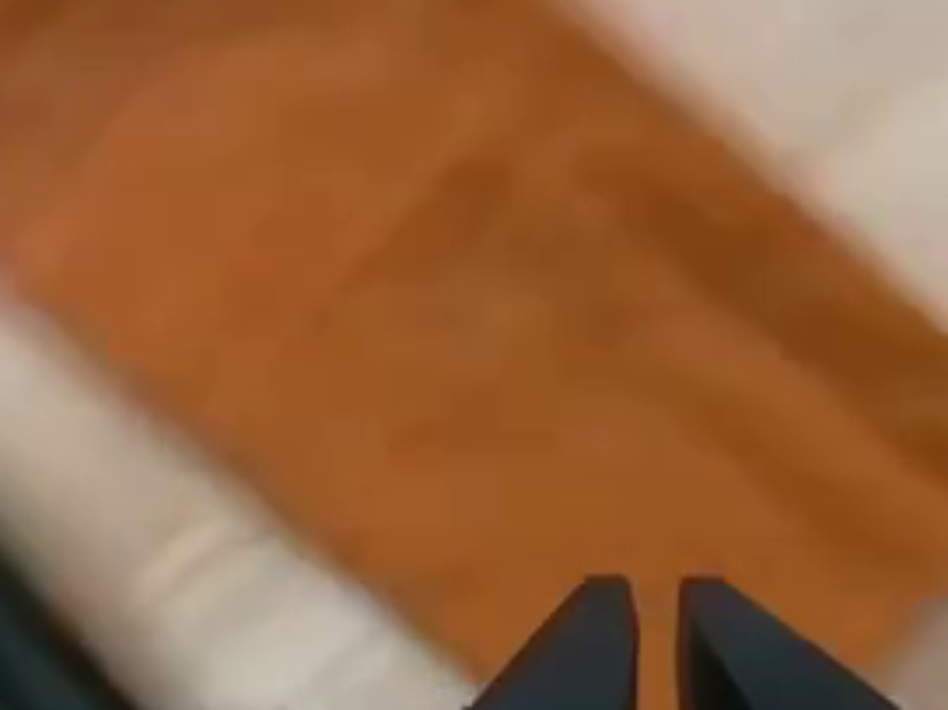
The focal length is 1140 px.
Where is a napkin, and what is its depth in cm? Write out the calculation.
Location: (418, 257)
Edge pixels: (250, 482), (618, 51)
Size in the image = √((618 − 250)² + (482 − 51)²) = 567 px
True size ≈ 11.1 cm
Depth = focal length × true size / size in the image = 1140 × 11.1 / 567 = 22.3 cm
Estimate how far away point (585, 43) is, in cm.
21.8
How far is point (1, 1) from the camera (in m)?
0.212
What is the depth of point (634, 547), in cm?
22.4
